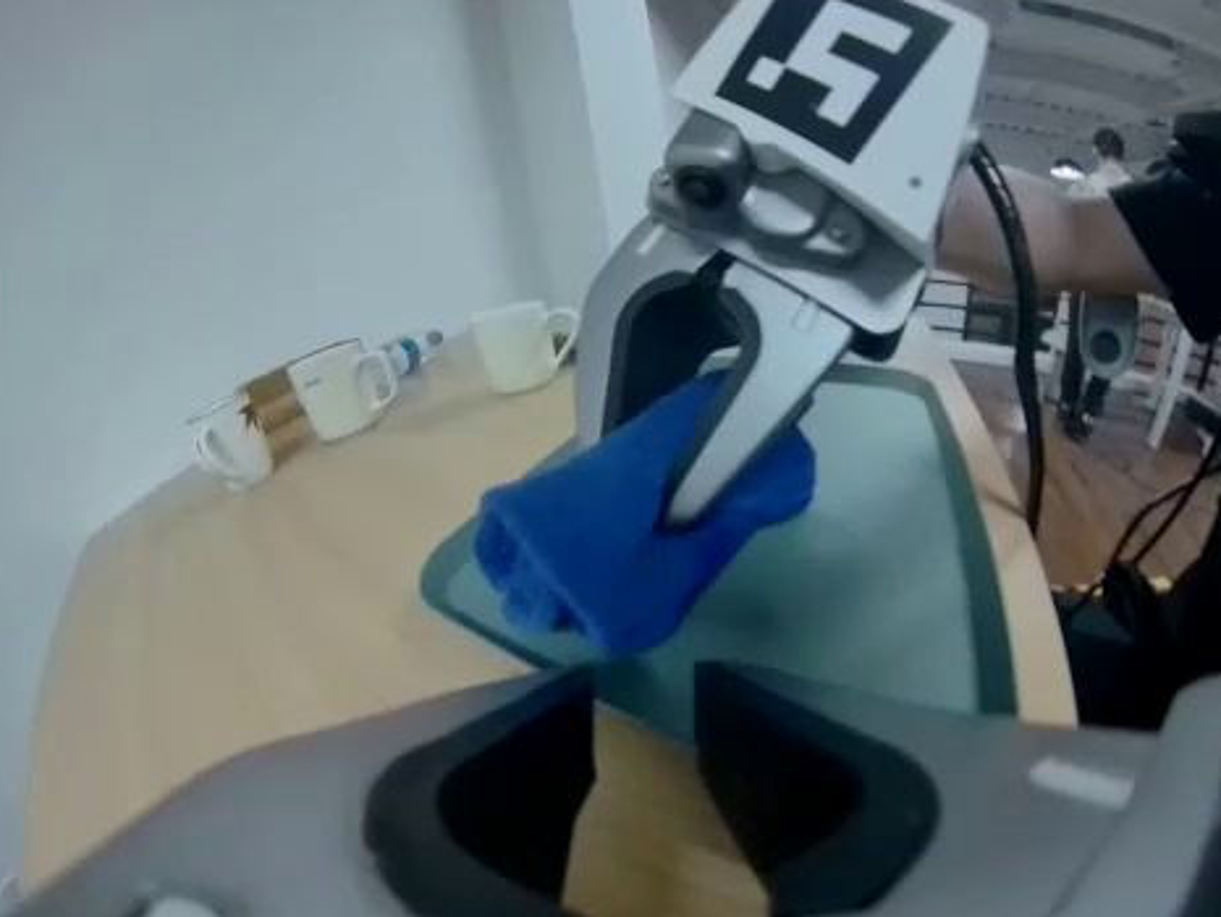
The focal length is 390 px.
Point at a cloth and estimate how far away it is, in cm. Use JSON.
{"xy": [577, 551], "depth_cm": 11.6}
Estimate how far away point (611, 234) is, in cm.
102.0
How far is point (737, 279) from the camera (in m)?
0.13
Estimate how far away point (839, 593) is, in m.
0.15
